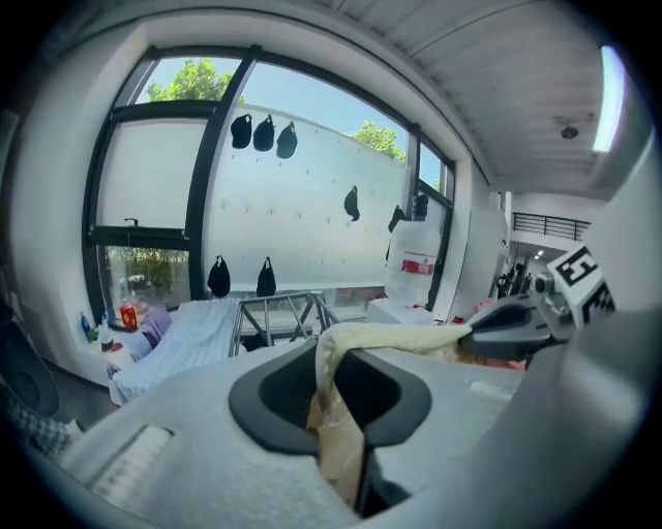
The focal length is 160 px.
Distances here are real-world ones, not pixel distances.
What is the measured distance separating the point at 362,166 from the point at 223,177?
3.400ft

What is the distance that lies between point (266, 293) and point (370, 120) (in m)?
1.728

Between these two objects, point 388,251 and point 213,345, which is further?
point 388,251

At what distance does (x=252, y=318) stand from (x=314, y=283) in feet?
2.052

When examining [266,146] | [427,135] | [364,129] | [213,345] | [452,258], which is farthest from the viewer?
[452,258]

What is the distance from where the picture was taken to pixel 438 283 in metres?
1.932

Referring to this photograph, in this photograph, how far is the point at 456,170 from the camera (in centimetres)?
168.7

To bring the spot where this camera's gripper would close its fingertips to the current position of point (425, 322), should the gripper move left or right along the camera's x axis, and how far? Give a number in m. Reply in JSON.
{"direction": "right", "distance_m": 0.524}

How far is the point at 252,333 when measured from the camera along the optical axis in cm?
101.7

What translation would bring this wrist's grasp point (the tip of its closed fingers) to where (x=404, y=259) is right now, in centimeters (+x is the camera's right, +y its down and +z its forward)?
(37.9, -7.0, 62.0)

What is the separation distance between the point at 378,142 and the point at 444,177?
136.6 centimetres

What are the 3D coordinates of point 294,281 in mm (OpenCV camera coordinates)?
(-239, 135, 1130)

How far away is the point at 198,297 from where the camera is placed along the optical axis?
77.5 centimetres

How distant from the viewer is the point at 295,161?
0.947 m

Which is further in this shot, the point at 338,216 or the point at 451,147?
the point at 451,147

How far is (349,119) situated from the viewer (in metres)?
1.032

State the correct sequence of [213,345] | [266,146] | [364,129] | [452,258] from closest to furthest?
[213,345], [266,146], [364,129], [452,258]

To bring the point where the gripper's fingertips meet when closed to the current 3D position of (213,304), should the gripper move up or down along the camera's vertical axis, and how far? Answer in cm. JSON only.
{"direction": "down", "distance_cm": 11.7}

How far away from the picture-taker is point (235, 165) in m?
0.801

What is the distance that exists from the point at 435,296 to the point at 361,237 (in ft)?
5.202

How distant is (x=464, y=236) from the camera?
1.648 meters

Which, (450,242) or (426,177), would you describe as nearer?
(426,177)

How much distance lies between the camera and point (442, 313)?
1.836 m

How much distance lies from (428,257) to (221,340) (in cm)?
90.5

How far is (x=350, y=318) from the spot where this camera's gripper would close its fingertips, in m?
1.466

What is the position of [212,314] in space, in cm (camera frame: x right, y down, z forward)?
(-42.8, 19.3, 49.7)

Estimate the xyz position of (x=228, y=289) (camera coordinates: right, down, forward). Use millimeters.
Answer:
(-648, 175, 924)
